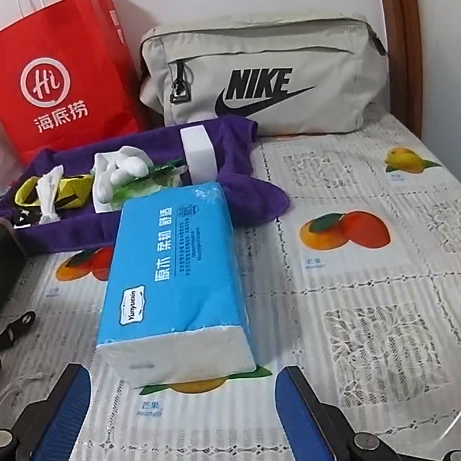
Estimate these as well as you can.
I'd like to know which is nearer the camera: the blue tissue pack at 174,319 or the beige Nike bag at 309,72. the blue tissue pack
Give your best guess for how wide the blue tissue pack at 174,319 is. 8.6 centimetres
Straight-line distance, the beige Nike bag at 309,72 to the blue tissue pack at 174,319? 39.0 centimetres
